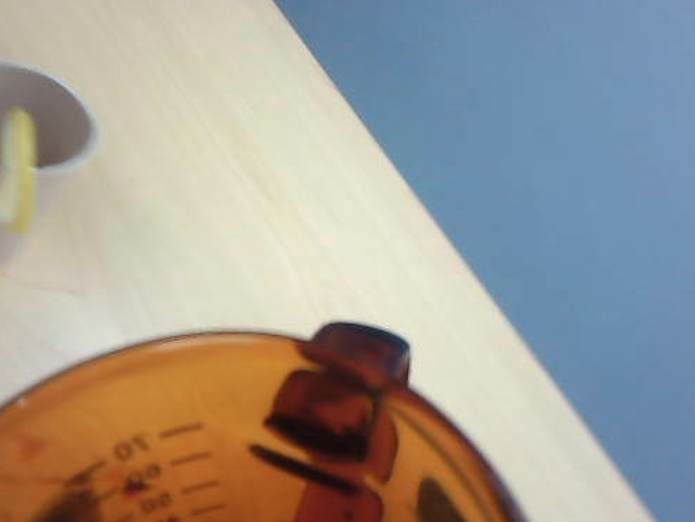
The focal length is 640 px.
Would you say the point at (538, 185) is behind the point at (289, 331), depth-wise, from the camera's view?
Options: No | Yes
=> Yes
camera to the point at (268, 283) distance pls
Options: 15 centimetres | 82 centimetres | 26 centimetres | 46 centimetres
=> 46 centimetres
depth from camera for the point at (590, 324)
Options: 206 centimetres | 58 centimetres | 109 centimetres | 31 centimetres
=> 58 centimetres
